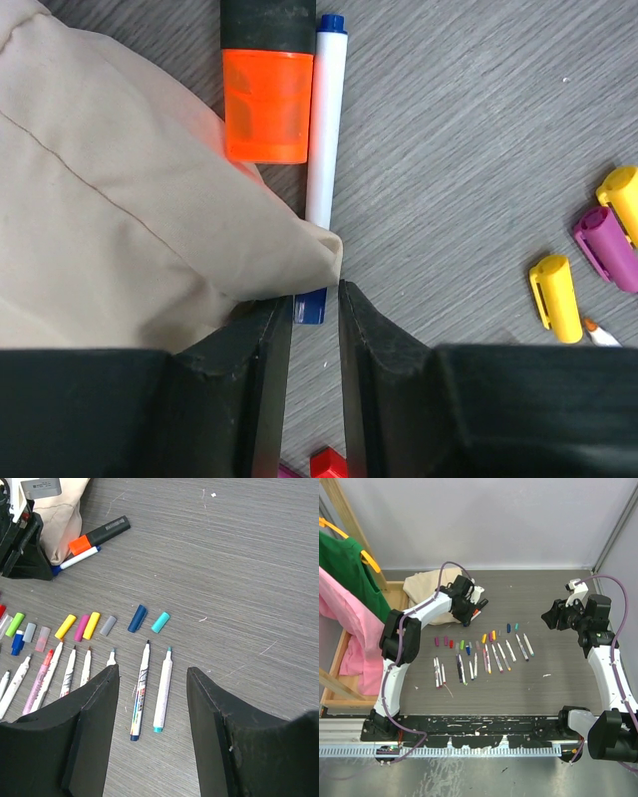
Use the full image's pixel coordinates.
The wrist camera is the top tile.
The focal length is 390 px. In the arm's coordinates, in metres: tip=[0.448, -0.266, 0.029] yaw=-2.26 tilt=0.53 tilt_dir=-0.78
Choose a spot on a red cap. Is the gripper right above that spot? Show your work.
Red cap: at (329, 463)
Going straight down, the gripper lands at: (313, 284)
Error right in the picture ≈ 0.009 m
Error up in the picture ≈ -0.101 m
Picture right, in the arm's axes = (cos(yaw), sin(yaw)) = (cos(-2.26), sin(-2.26)) = (-0.636, -0.772)
Picture up, in the arm's axes = (-sin(yaw), cos(yaw)) = (0.772, -0.636)
Move = error right × picture right + error up × picture up = 0.009 × (-0.636, -0.772) + (-0.101) × (0.772, -0.636) = (-0.084, 0.057) m
Target = tip + move = (0.448, -0.266) + (-0.084, 0.057) = (0.364, -0.209) m
Length of the move = √((-0.084)² + 0.057²) = 0.102 m
Lined up (within 0.02 m)? 0.102 ≥ 0.02, so no
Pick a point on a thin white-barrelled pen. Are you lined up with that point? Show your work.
Thin white-barrelled pen: at (324, 130)
Going straight down, the gripper lands at: (313, 284)
Error right in the picture ≈ 0.003 m
Error up in the picture ≈ 0.058 m
Picture right, in the arm's axes = (cos(yaw), sin(yaw)) = (cos(-2.26), sin(-2.26)) = (-0.636, -0.772)
Picture up, in the arm's axes = (-sin(yaw), cos(yaw)) = (0.772, -0.636)
Move = error right × picture right + error up × picture up = 0.003 × (-0.636, -0.772) + 0.058 × (0.772, -0.636) = (0.043, -0.039) m
Target = tip + move = (0.448, -0.266) + (0.043, -0.039) = (0.491, -0.305) m
Length of the move = √(0.043² + (-0.039)²) = 0.058 m
Lined up (within 0.02 m)? 0.058 ≥ 0.02, so no
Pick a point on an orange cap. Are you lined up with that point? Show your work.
Orange cap: at (265, 104)
Going straight down, the gripper lands at: (313, 284)
Error right in the picture ≈ -0.015 m
Error up in the picture ≈ 0.065 m
Picture right, in the arm's axes = (cos(yaw), sin(yaw)) = (cos(-2.26), sin(-2.26)) = (-0.636, -0.772)
Picture up, in the arm's axes = (-sin(yaw), cos(yaw)) = (0.772, -0.636)
Move = error right × picture right + error up × picture up = -0.015 × (-0.636, -0.772) + 0.065 × (0.772, -0.636) = (0.060, -0.030) m
Target = tip + move = (0.448, -0.266) + (0.060, -0.030) = (0.508, -0.296) m
Length of the move = √(0.060² + (-0.030)²) = 0.067 m
Lined up (within 0.02 m)? 0.067 ≥ 0.02, so no
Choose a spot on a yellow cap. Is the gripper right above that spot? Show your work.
Yellow cap: at (551, 297)
Going straight down, the gripper lands at: (313, 284)
Error right in the picture ≈ 0.097 m
Error up in the picture ≈ -0.007 m
Picture right, in the arm's axes = (cos(yaw), sin(yaw)) = (cos(-2.26), sin(-2.26)) = (-0.636, -0.772)
Picture up, in the arm's axes = (-sin(yaw), cos(yaw)) = (0.772, -0.636)
Move = error right × picture right + error up × picture up = 0.097 × (-0.636, -0.772) + (-0.007) × (0.772, -0.636) = (-0.067, -0.070) m
Target = tip + move = (0.448, -0.266) + (-0.067, -0.070) = (0.381, -0.336) m
Length of the move = √((-0.067)² + (-0.070)²) = 0.097 m
Lined up (within 0.02 m)? 0.097 ≥ 0.02, so no
